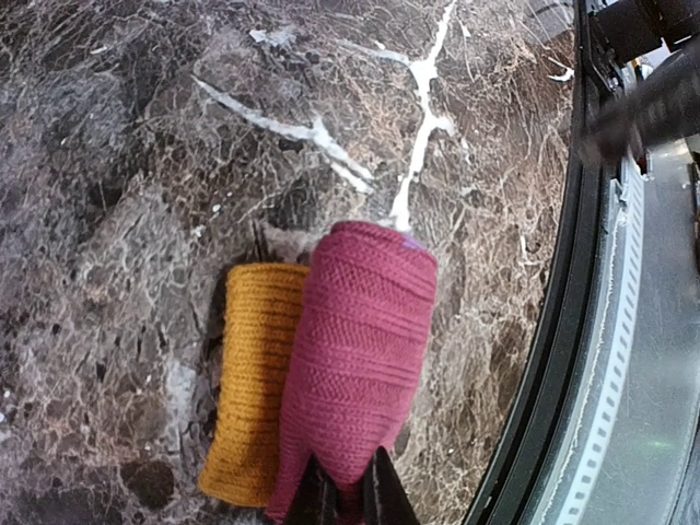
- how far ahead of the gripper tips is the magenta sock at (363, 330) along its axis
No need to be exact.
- The magenta sock at (363, 330) is 1 cm ahead.
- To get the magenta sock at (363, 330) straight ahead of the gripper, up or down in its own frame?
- Go up.
